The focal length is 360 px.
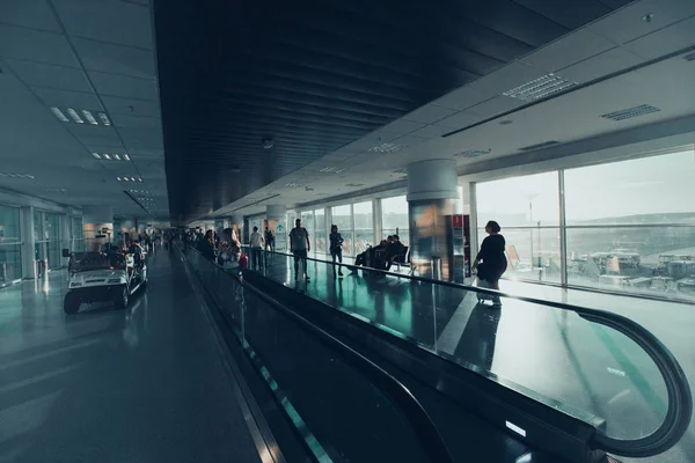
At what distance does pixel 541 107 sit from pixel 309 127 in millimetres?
4055

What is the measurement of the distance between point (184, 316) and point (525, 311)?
6.28 meters

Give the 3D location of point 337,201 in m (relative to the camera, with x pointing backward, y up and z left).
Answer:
(-23.34, 1.90, 0.63)

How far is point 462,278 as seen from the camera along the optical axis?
10.9m

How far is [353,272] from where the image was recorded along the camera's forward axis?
24.7ft

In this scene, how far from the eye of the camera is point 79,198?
1727cm

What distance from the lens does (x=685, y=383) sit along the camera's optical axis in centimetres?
204

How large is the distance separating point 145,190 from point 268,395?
13.9m

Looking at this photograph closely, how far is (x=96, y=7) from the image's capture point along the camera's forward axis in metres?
2.91

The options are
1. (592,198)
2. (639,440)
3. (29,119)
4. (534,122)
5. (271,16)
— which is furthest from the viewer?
(592,198)

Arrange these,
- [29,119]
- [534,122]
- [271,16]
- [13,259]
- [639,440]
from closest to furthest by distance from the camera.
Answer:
1. [639,440]
2. [271,16]
3. [29,119]
4. [534,122]
5. [13,259]

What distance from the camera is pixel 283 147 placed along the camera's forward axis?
718 centimetres

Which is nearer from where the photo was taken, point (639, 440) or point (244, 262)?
point (639, 440)

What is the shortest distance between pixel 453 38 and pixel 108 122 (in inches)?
212

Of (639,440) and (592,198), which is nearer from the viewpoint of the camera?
(639,440)

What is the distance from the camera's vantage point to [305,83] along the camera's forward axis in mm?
4148

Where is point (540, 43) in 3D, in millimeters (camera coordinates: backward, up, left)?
(-3367, 1745, -1788)

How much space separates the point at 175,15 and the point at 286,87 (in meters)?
1.61

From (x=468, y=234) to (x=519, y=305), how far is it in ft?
22.6

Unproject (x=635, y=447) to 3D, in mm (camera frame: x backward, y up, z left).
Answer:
(-2262, -1345, -1792)

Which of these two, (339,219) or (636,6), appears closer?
(636,6)

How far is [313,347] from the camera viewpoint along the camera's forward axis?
169 inches

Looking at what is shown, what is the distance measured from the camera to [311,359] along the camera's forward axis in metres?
4.28
